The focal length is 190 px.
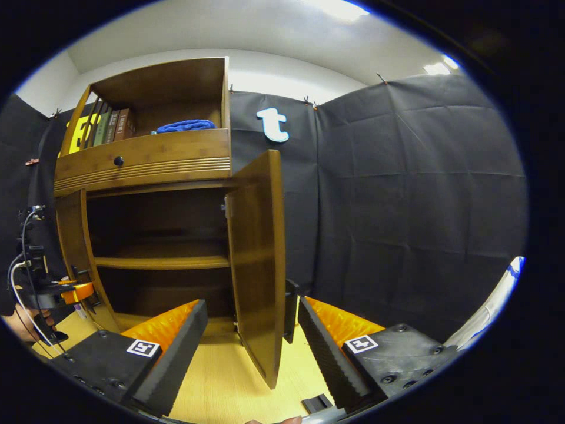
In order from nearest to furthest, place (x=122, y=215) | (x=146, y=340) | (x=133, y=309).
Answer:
(x=146, y=340)
(x=133, y=309)
(x=122, y=215)

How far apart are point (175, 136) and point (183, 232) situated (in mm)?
536

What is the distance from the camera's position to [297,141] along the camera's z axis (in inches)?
44.33

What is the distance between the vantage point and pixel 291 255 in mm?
1084

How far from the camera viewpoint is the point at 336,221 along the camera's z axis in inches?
41.83

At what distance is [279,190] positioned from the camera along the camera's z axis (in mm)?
180

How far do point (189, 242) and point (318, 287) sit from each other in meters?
0.859

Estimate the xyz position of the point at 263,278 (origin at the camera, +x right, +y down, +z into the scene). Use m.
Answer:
(-0.022, 0.094, 0.221)

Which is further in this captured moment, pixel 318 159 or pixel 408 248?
pixel 318 159

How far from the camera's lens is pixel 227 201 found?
409 millimetres

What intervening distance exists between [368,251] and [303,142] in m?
0.822

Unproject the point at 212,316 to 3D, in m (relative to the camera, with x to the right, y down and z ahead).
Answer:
(-0.247, 0.450, 0.575)

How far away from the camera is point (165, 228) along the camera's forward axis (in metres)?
0.720

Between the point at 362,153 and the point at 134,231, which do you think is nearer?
the point at 134,231

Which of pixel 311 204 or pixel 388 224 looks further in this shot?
pixel 311 204

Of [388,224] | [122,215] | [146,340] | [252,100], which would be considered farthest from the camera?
[252,100]

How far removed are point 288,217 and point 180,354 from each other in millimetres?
1023

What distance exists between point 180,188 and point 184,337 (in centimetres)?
40.0

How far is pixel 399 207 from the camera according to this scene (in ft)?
2.476

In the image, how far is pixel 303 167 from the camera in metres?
1.132

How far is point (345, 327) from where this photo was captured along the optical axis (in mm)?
91

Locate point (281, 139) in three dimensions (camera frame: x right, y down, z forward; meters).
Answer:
(0.009, -0.498, 1.071)

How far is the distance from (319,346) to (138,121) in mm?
1055
